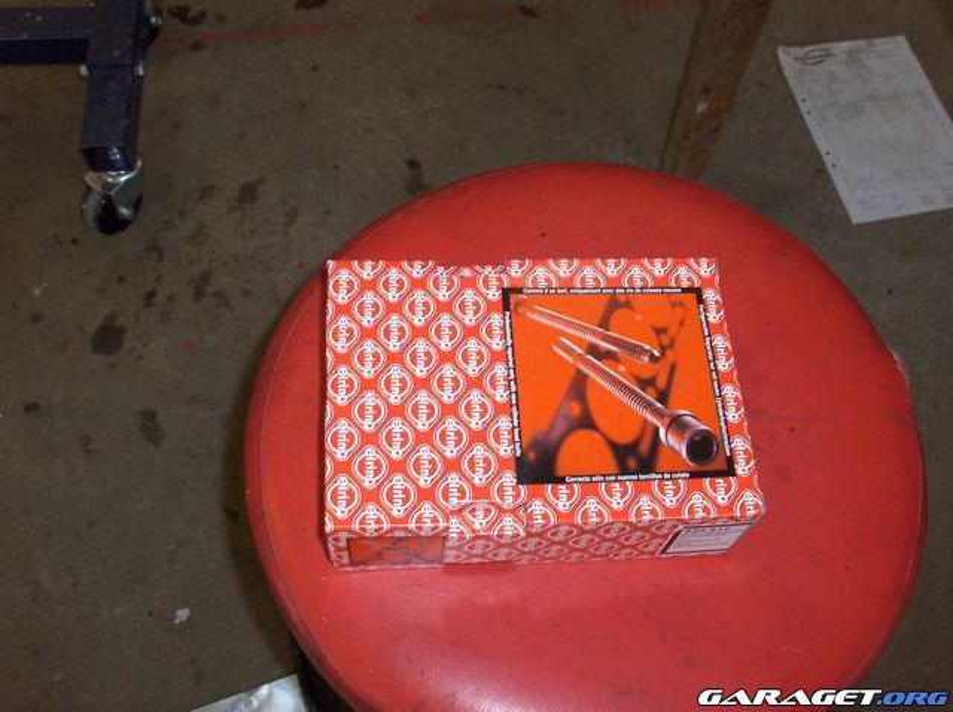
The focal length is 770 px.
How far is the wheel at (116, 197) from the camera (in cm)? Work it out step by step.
Endpoints: (139, 160), (96, 232)
Physical size ≈ 9.7 cm
Size in pixels = √((139 - 96)² + (232 - 160)²) = 84 px
Distance = focal length × physical size / size in pixels = 770 × 9.7 / 84 = 88.9 cm
